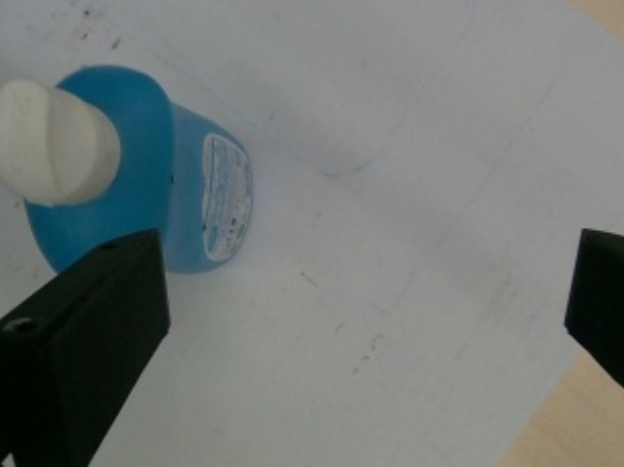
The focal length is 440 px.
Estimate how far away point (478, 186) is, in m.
0.31
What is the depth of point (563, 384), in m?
0.31
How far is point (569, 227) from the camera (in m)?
0.31
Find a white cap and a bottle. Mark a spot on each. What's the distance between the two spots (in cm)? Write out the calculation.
White cap: at (54, 139), depth ~ 12.2 cm
Bottle: at (121, 166), depth ~ 14.5 cm
Gap across the image ~ 0.9 cm
Depth gap = 14.5 - 12.2 = 2.3 cm
Distance = sqrt(gap across the image**2 + depth gap**2) = sqrt(0.9**2 + 2.3**2) = 2.5 cm
